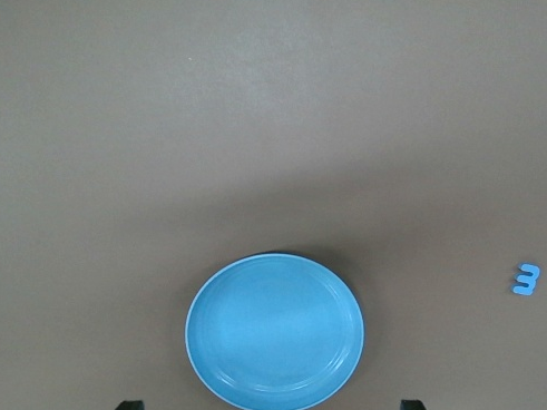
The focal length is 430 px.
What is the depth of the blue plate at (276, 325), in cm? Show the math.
Physical span ≈ 19.6 cm
Edge pixels: (186, 333), (363, 333)
Span in the image = 363 − 186 = 177 px
Distance = focal length × physical span ÷ span in the image = 430 × 19.6 ÷ 177 = 47.6 cm
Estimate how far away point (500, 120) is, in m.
0.45
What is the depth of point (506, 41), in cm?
43.1
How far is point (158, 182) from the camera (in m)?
0.45
